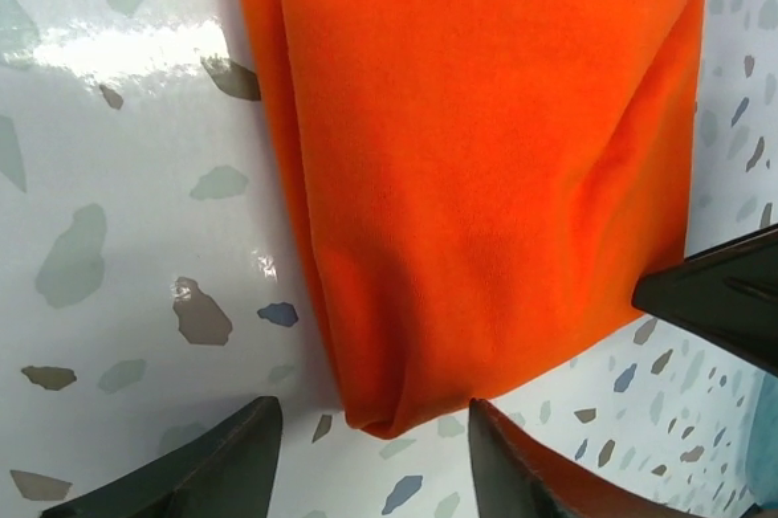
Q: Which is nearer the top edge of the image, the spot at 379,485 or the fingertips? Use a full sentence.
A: The fingertips are closer to the top edge than the spot at 379,485.
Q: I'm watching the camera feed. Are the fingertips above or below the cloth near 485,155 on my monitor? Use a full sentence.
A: In the photo, the fingertips are below the cloth near 485,155.
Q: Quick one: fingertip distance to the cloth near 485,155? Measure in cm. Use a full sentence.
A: The cloth near 485,155 is located 7.5 centimetres from the end effector's fingertips.
